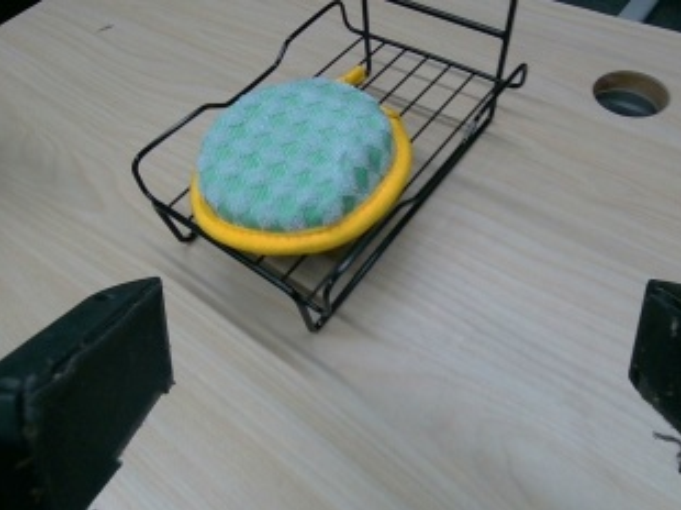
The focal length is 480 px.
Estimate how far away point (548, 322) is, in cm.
24.6
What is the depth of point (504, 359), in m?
0.238
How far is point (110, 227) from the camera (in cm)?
31.7
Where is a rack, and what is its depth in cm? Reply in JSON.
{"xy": [440, 91], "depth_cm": 35.4}
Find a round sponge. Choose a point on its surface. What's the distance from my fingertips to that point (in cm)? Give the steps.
Where the fingertips would meet: at (395, 291), depth ≈ 11.2 cm
Round sponge: at (297, 181), depth ≈ 23.1 cm
Forward = object depth - fingertip depth = 23.1 - 11.2 = 11.9 cm
Right of the fingertips ≈ -3.8 cm
Down from the fingertips ≈ -4.6 cm
Distance = √(forward² + right² + down²) = √(11.9² + (-3.8)² + (-4.6)²) = 13.3 cm
